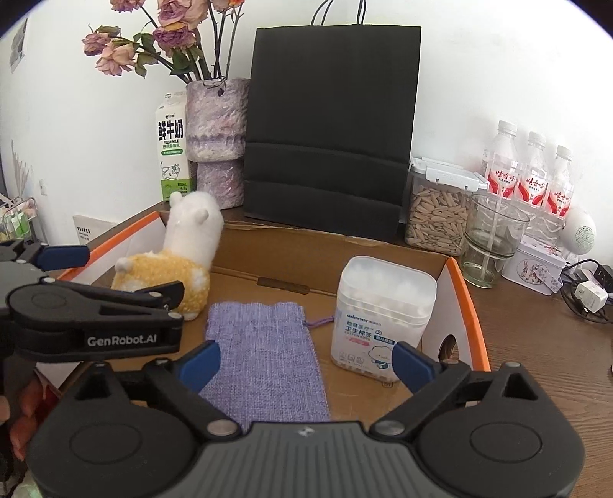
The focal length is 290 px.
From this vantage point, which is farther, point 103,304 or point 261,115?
point 261,115

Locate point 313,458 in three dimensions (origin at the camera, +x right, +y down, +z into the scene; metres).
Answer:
(0.001, 0.035, 0.046)

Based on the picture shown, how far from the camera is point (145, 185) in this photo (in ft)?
2.19

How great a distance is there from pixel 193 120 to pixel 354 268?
15.71 inches

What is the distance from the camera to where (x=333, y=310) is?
27.9 cm

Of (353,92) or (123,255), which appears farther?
(353,92)

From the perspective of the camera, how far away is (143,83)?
1.651 feet

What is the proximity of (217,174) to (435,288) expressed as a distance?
41.7 cm

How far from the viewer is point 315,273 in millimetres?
291

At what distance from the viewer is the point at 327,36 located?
29.1 centimetres

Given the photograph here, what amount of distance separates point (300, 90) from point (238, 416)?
0.40 metres

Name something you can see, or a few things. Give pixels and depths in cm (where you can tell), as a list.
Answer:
- tub (383, 314): 17.8 cm
- glass (494, 238)
- toy (184, 253): 23.1 cm
- pouch (264, 353): 22.2 cm

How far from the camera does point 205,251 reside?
9.69 inches

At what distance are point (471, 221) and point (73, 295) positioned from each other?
0.40m

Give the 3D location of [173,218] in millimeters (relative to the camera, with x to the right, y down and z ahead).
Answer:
(-120, -52, 232)

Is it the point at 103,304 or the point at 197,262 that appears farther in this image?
the point at 197,262

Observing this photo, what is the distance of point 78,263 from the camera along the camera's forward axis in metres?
0.18

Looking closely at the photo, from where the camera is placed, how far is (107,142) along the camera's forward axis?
0.64 m
